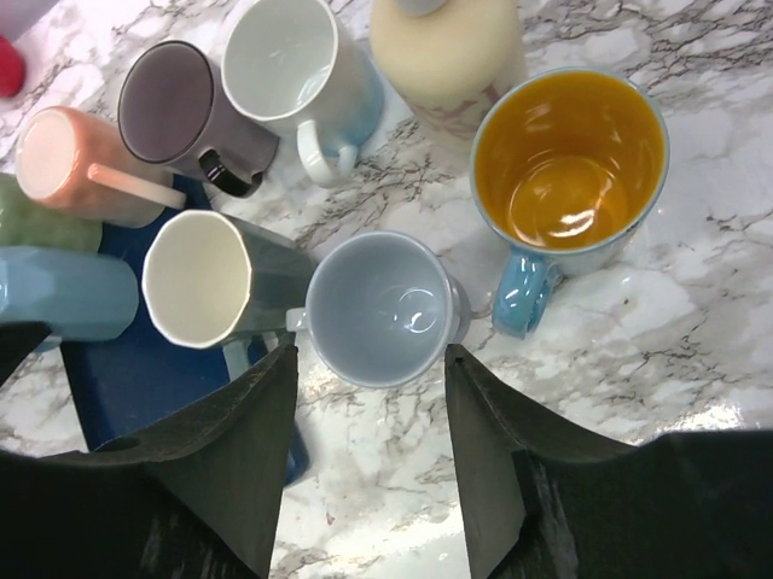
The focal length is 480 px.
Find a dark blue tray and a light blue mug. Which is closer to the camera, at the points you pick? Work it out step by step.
Dark blue tray: at (135, 379), depth ≈ 44.0 cm
Light blue mug: at (81, 294), depth ≈ 38.9 cm
Compare the depths: 38.9 < 44.0
Answer: light blue mug
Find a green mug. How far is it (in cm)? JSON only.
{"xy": [28, 223], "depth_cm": 40.3}
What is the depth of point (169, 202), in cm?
39.3
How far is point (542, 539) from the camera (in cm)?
6.1
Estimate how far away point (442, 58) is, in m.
0.229
